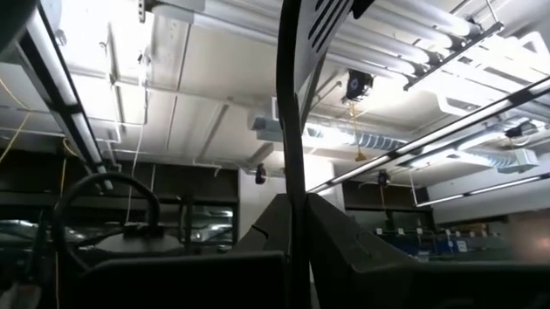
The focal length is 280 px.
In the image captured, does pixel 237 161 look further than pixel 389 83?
Yes

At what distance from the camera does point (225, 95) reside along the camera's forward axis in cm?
325.7

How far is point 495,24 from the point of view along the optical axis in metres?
1.74

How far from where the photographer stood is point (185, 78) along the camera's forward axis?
297.1cm

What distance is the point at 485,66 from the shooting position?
2177mm

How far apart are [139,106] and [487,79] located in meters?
3.54

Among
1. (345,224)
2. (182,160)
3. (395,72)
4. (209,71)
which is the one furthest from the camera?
(182,160)

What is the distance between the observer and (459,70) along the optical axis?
2138mm

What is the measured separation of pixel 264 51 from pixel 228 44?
0.34 m

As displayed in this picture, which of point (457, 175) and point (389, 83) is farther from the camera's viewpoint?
point (457, 175)

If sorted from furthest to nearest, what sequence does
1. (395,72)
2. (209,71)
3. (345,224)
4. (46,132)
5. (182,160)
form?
1. (182,160)
2. (46,132)
3. (209,71)
4. (395,72)
5. (345,224)

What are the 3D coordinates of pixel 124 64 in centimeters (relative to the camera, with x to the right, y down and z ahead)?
(-144.9, -86.8, 273.2)

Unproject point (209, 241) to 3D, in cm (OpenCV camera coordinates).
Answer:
(-111.9, 147.7, 478.9)

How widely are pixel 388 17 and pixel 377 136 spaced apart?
2.07m

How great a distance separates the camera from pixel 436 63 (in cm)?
205.9

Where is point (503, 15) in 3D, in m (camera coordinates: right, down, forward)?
(1.646, -1.003, 2.012)

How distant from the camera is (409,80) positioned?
2.23 meters

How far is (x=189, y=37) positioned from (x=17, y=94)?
2.32 m

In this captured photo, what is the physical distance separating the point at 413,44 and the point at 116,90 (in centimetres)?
293.4

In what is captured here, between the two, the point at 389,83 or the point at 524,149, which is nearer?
the point at 389,83

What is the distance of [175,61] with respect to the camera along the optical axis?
8.985ft

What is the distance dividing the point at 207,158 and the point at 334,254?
16.181 ft

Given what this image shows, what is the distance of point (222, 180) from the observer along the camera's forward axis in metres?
5.17
